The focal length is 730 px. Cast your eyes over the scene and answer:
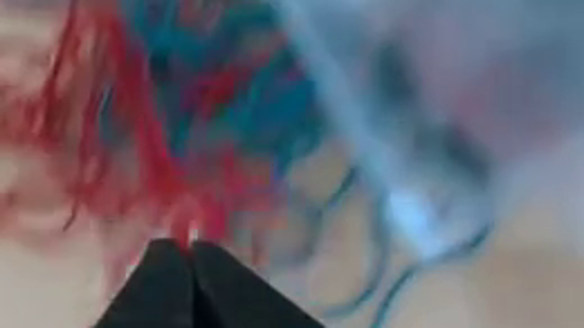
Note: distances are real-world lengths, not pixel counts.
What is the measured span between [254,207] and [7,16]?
0.135 meters

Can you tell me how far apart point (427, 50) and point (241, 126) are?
0.083m

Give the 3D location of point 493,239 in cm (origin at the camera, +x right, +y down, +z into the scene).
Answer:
(6.9, 2.7, 28.2)

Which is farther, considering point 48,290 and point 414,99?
point 414,99

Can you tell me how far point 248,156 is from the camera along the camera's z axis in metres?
0.280

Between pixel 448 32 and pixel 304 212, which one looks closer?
pixel 304 212

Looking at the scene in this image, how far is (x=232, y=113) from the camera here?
28.5 cm

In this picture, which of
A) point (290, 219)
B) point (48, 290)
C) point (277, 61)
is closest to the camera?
point (48, 290)

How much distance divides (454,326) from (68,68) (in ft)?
0.568

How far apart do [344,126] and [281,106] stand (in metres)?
0.025

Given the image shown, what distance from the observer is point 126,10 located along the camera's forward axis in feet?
0.978

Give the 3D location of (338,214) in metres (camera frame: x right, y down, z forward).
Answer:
(0.015, 0.018, 0.278)

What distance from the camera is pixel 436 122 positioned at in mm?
295

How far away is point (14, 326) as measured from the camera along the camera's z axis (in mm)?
245

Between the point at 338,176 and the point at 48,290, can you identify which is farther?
the point at 338,176

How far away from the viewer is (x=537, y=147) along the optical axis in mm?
300

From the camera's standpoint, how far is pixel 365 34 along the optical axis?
1.006ft

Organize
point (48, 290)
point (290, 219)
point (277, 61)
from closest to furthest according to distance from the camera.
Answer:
point (48, 290) → point (290, 219) → point (277, 61)

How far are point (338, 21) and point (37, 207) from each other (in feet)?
0.464

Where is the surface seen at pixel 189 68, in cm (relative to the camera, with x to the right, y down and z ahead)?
(-4.1, -3.8, 28.9)

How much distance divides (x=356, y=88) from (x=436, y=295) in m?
0.082

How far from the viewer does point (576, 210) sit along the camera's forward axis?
291mm

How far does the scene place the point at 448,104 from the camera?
0.300 meters
